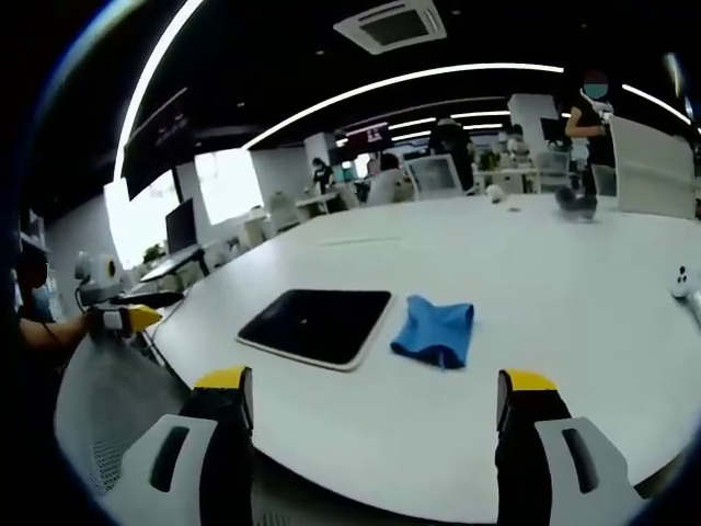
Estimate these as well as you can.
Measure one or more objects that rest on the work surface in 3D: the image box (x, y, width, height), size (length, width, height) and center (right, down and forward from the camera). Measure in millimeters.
1. blue cloth: [391, 295, 83, 73]; [84, 82, 25]; [93, 77, 239] mm

